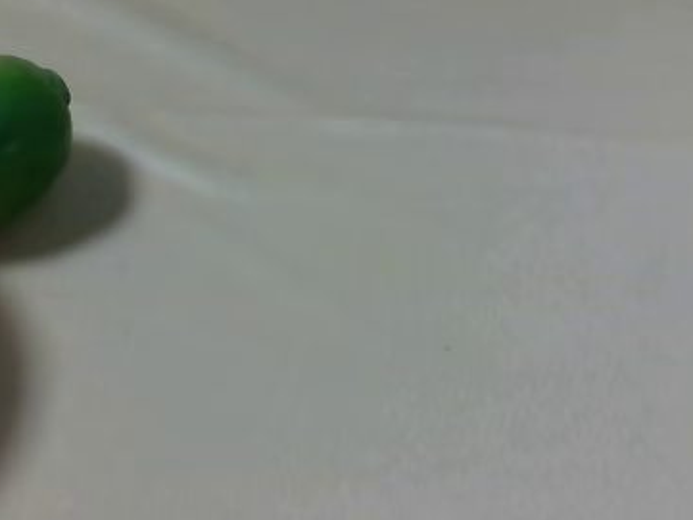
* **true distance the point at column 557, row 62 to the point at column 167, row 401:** 25.6 cm.
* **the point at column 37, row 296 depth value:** 46.4 cm.
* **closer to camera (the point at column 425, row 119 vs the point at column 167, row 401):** The point at column 167, row 401.
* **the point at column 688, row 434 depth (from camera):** 44.0 cm.
